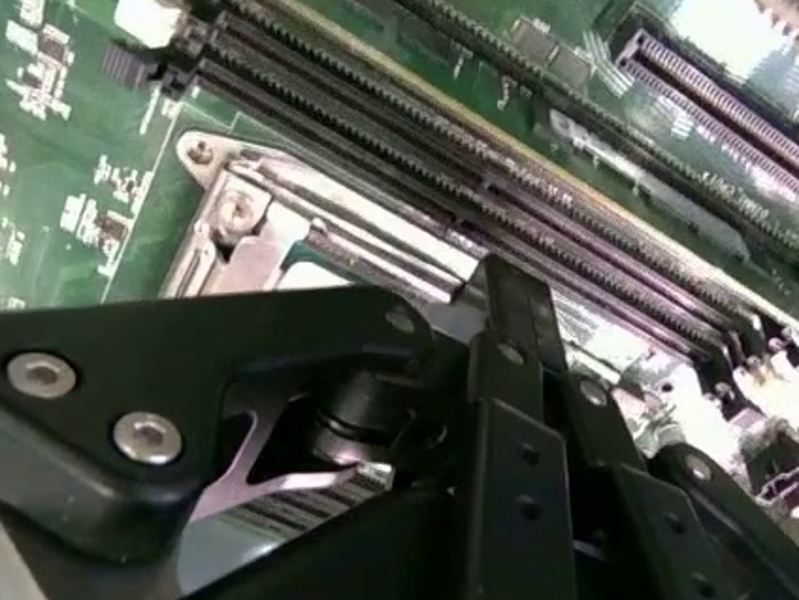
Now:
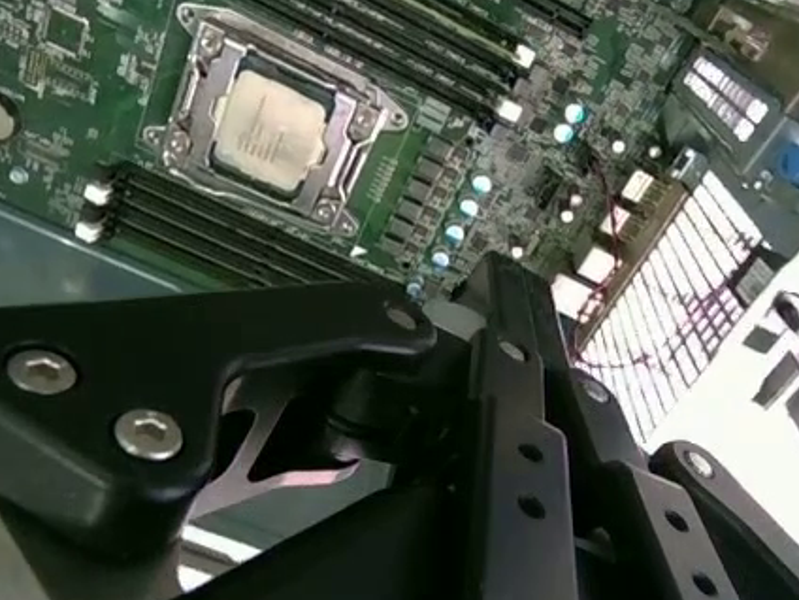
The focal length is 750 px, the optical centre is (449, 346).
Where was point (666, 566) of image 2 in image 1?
on the gripper
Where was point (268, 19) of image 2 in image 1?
[356, 180]
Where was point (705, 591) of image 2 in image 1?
on the gripper
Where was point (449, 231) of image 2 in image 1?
hidden
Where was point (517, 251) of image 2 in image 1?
hidden
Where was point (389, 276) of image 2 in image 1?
hidden
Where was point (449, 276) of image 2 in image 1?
hidden
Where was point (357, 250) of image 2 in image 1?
hidden
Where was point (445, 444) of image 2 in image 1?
on the gripper
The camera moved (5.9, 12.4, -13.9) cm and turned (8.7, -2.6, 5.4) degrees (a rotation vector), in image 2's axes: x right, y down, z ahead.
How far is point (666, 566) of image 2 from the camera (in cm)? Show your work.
Same point in image 1: it moves with the camera, so can't triangulate
Depth by eye ≈ 8.5 cm
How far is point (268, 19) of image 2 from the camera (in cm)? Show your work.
Same point in image 1: (356, 180)
Lens distortion: small
With the camera's turn undone = (356, 180) rotated by (-8.7, 2.6, -5.4) degrees = (382, 304)
Shift in y = 304 - 19 = 285 px
Pixels from centre = 304 - 346 = -42 px
Depth = (focal length · move down - pixels from centre · move ahead) / shift = (750 · 12.4 - (-42) · (-13.9)) / 285 = (9300 - 583.8) / 285 = 8716.2 / 285 = 30.6 cm
